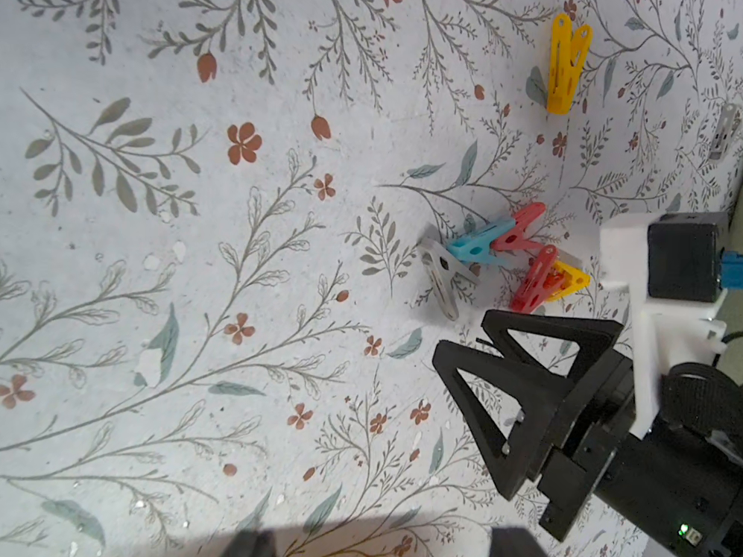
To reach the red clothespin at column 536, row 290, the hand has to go right.
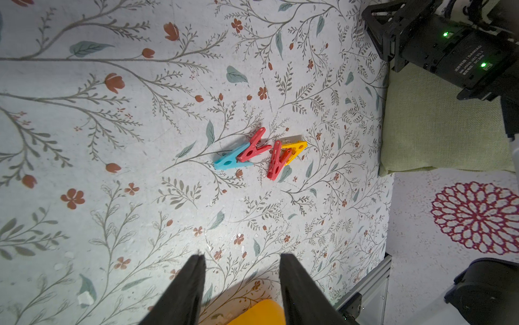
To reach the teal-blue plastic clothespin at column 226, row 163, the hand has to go left.
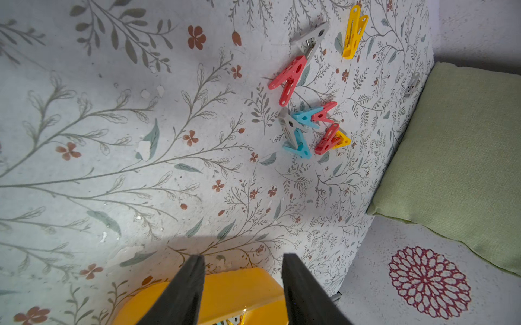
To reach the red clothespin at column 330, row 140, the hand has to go right.
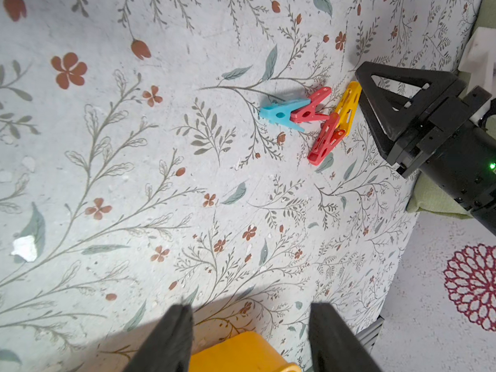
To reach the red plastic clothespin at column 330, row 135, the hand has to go right.
